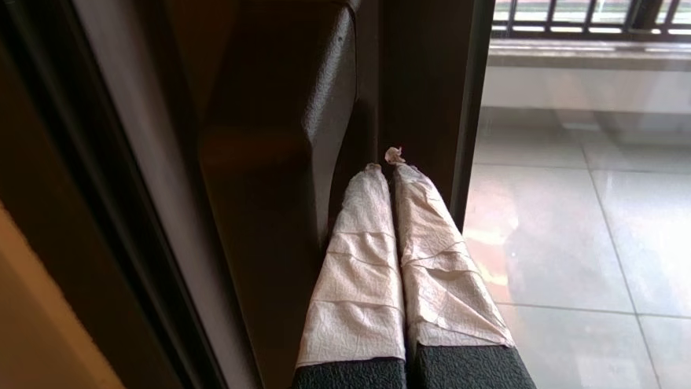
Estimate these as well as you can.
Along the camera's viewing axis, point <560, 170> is 1.64 metres out.
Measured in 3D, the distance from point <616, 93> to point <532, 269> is 0.66 metres.
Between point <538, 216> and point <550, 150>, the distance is 0.30 metres.
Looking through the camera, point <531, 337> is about 1.27 metres away.
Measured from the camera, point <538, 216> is 1.52 metres away.
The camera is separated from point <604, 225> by 1.48 metres.
